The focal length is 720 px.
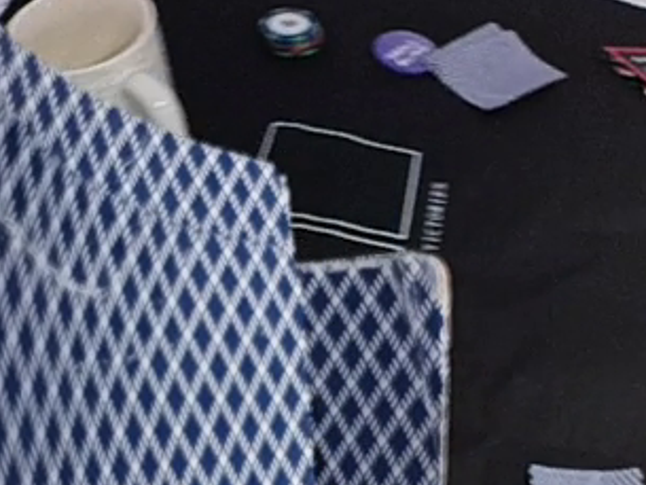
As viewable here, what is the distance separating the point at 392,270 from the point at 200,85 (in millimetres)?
428

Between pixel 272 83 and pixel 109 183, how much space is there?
0.439 meters

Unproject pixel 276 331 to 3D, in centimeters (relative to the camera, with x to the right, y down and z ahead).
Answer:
(-0.5, 1.0, 7.8)

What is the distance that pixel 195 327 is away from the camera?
2.71 inches

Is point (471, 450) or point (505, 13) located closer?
point (471, 450)

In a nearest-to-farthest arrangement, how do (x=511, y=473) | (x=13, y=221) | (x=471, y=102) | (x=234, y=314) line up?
1. (x=13, y=221)
2. (x=234, y=314)
3. (x=511, y=473)
4. (x=471, y=102)

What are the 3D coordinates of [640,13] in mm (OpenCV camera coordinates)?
(284, -205, 584)

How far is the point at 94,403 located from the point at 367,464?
0.107ft

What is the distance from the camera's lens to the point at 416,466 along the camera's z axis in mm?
74

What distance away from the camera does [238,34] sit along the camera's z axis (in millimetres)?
518

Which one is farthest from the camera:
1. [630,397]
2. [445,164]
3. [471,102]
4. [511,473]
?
[471,102]

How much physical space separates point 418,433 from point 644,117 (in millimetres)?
499

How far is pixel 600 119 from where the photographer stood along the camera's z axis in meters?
0.494

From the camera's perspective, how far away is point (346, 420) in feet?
0.256

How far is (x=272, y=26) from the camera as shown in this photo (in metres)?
0.500

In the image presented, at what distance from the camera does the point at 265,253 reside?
0.079 meters

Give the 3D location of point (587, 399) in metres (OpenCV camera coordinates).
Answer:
(0.144, 0.081, 0.366)

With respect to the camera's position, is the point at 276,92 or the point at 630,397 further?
the point at 276,92

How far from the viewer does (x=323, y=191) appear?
435mm

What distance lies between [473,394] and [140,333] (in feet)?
1.059

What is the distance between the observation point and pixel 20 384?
5.0 cm

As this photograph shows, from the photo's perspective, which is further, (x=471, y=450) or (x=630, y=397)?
(x=630, y=397)
